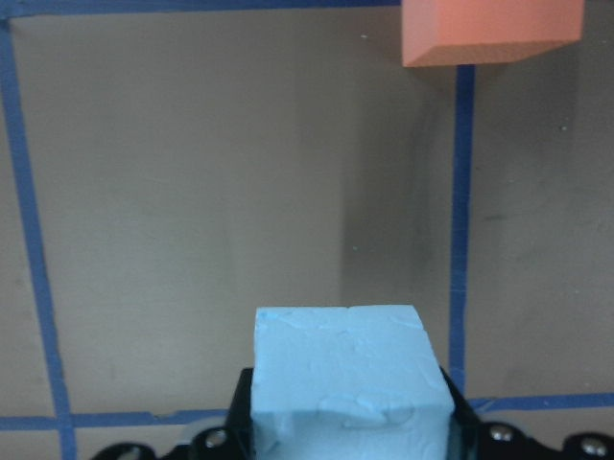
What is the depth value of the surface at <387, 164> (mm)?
About 241 millimetres
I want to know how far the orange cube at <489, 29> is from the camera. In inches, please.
About 6.8 inches
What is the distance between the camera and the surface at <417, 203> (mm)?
About 246 millimetres
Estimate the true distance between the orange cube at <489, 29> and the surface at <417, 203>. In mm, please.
About 98 millimetres
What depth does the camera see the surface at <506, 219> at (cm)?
About 24.9 centimetres
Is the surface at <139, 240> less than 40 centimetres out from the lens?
Yes
